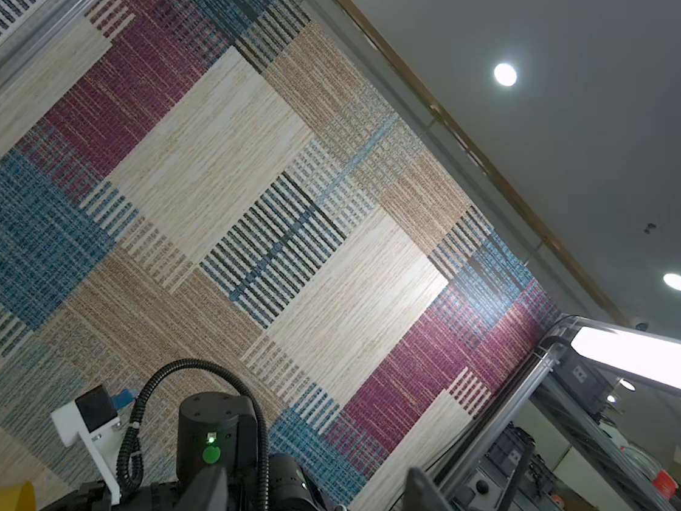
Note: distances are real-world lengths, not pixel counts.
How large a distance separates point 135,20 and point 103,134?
186 mm

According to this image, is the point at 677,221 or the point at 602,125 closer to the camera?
the point at 602,125

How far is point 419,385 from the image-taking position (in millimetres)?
800

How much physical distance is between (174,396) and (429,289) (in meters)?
0.497

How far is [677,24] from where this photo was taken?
4.721 feet

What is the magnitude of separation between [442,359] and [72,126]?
76.2cm

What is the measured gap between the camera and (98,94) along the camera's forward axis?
0.648m

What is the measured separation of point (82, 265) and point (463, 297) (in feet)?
2.254

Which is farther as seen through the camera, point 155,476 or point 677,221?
point 677,221

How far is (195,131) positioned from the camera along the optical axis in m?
0.681

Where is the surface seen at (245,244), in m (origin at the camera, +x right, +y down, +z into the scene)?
(-0.170, -0.018, 0.707)

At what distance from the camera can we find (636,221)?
7.446 ft

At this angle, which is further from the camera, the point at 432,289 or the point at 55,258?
the point at 432,289

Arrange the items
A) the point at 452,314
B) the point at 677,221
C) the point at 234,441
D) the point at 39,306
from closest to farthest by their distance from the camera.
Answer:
the point at 234,441 → the point at 39,306 → the point at 452,314 → the point at 677,221

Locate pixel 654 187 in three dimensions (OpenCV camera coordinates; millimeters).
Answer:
(1452, -298, 2016)

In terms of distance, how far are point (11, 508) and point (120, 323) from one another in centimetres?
34.7

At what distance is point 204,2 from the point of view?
680 millimetres

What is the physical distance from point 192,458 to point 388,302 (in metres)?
0.486

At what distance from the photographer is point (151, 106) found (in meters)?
0.666

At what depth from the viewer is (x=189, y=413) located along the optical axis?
35.3 cm

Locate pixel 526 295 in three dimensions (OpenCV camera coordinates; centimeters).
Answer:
(36.9, 7.6, 84.9)

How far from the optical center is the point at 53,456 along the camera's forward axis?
2.141 feet

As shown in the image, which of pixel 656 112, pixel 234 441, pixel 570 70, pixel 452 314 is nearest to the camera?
pixel 234 441
